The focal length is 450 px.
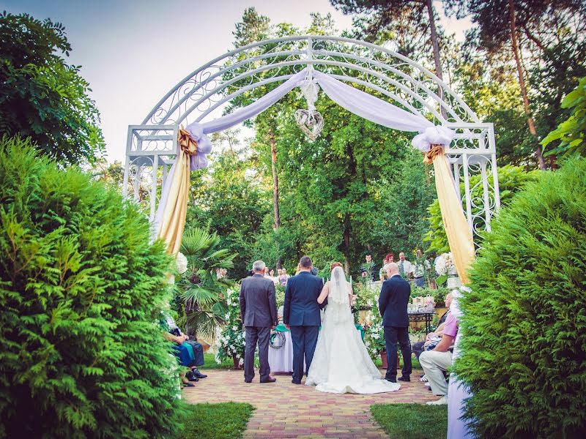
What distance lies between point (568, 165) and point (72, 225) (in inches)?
139

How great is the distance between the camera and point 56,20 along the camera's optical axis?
5.58 metres

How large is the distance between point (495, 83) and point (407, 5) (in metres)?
4.92

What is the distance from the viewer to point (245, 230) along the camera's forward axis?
104 ft

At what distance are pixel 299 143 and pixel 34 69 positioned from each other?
17.9m

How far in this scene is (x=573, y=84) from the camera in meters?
12.4

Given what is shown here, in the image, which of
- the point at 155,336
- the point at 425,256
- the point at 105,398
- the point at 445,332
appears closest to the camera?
the point at 105,398

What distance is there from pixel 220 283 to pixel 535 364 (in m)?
8.34

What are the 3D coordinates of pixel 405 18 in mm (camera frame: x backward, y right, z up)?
(-17213, 4341, 7758)

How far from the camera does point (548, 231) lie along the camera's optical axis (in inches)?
121

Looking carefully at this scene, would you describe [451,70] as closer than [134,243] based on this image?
No

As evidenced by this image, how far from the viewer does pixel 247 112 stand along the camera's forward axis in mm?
6427

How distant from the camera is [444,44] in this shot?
1777 centimetres

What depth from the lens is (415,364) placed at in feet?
30.8

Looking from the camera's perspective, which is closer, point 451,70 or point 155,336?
point 155,336

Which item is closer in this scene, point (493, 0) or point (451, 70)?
point (493, 0)

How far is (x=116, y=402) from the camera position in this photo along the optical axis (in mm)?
2744

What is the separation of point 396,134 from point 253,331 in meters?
16.8

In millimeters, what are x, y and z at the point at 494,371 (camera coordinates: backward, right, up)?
(-3199, 1450, -1096)

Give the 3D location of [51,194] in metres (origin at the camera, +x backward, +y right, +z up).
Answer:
(-2.93, -1.55, 0.16)

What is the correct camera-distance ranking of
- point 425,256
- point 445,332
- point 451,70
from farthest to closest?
point 451,70, point 425,256, point 445,332

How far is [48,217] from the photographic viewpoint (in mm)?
2864

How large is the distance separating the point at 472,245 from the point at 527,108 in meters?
10.6
